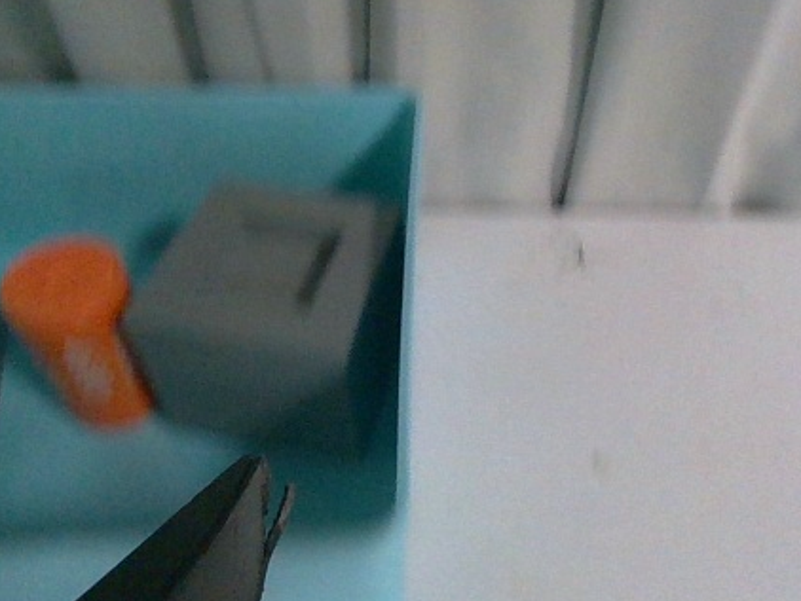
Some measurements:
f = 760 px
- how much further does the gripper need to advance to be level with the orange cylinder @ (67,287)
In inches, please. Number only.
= 7.3
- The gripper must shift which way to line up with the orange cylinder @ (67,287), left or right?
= left
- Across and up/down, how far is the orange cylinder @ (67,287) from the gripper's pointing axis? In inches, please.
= left: 6.9, down: 3.1
